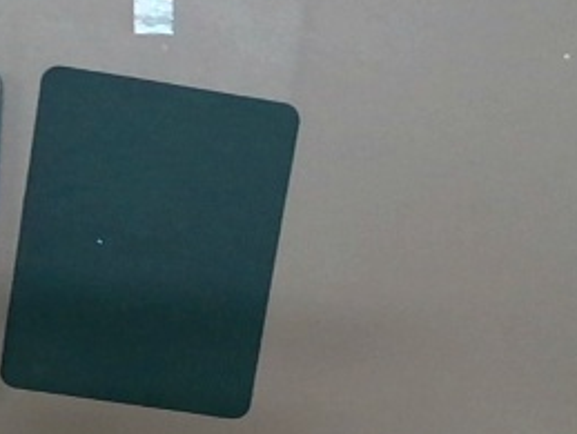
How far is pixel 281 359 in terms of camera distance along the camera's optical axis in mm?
567

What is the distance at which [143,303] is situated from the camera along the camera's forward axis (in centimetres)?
54.8

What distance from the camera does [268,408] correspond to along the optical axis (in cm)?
57.0

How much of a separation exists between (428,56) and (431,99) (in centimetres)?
2.7

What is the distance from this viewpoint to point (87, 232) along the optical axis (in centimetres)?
53.8

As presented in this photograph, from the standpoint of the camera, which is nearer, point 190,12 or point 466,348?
point 190,12

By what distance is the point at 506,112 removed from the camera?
57.2cm

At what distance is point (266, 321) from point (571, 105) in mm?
242

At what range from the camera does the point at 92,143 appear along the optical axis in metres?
0.532

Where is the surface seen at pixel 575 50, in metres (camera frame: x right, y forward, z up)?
(0.183, 0.574, 0.107)

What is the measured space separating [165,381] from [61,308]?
0.083 meters

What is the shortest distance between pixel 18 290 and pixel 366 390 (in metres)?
0.236

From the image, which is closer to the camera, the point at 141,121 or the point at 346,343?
the point at 141,121

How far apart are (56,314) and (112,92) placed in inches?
5.74

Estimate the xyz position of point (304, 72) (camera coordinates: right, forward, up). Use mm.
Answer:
(9, 549, 91)

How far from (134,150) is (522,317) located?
0.278m

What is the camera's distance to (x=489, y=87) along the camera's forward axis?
1.863 feet

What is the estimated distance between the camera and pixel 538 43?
0.570m

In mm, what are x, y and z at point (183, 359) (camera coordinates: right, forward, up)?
(-69, 556, -93)

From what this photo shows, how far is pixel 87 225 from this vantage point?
53.7cm
